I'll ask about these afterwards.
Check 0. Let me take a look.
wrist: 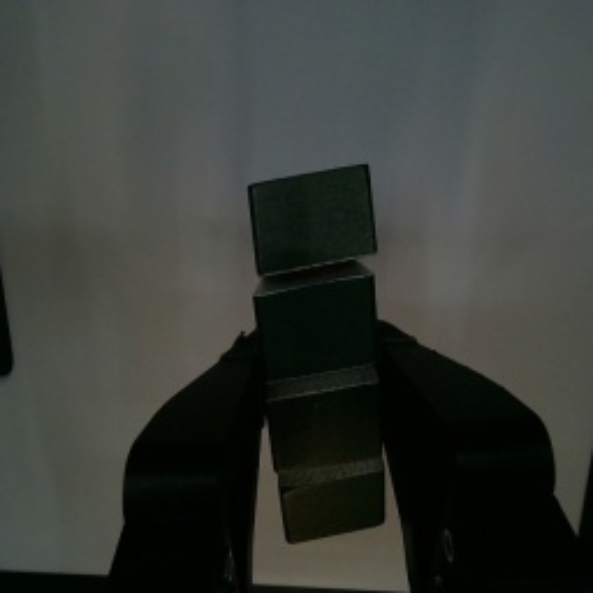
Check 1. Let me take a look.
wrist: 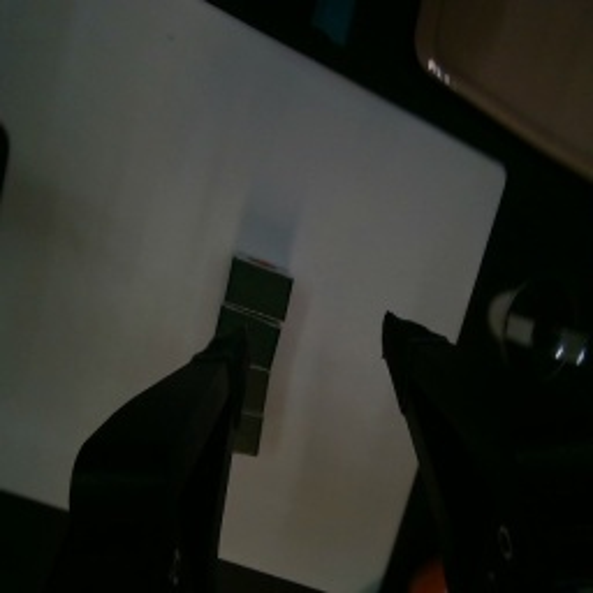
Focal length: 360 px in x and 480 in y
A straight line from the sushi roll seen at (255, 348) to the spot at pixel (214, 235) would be 70 mm long.
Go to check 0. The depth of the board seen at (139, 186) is 177 mm.
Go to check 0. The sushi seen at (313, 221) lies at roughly 101 mm from the camera.
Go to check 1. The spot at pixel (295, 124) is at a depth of 267 mm.
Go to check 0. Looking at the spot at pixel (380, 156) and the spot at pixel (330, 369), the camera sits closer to the spot at pixel (330, 369).
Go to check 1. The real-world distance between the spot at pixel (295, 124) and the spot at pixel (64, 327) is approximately 202 mm.
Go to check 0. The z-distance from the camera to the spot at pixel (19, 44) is 168 mm.
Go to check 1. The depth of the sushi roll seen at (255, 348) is 261 mm.
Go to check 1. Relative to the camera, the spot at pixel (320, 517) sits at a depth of 303 mm.
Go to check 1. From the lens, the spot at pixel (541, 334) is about 308 mm away.
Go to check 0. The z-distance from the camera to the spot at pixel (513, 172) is 170 mm.
